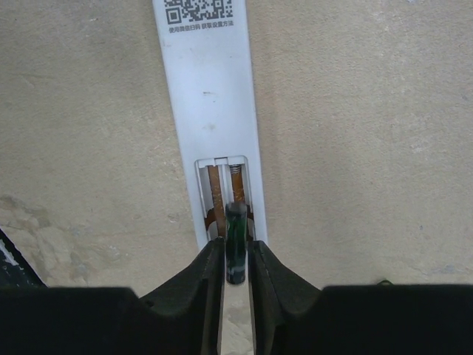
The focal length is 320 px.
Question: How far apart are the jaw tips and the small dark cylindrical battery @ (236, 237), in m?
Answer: approximately 0.008 m

